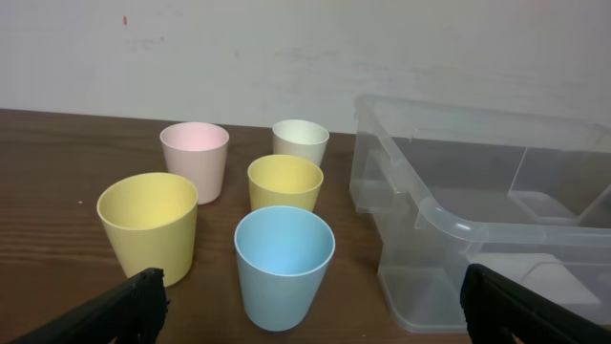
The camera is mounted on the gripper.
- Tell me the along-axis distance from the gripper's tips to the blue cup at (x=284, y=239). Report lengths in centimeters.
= 15.2
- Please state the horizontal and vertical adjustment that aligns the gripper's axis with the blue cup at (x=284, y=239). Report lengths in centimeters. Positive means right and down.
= [-2.0, 10.3]
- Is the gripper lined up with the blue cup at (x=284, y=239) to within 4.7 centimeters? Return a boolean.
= False
